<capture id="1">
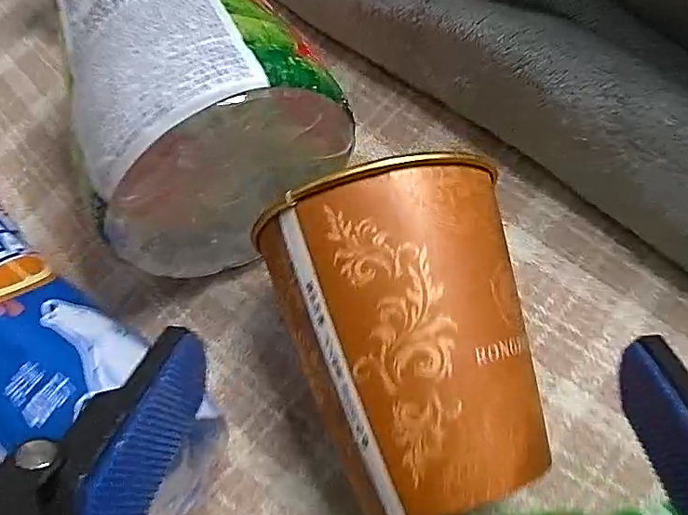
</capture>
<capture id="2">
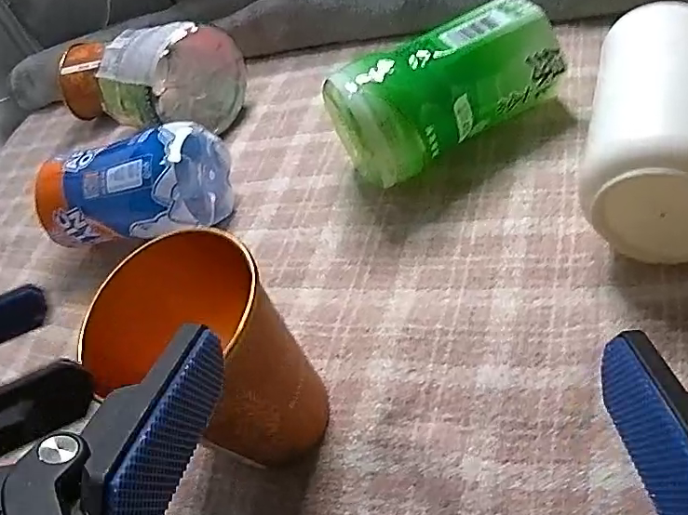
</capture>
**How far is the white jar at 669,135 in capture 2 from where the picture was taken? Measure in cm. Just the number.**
18.7

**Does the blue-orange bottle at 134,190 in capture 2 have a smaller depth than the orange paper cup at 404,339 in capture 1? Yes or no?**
No.

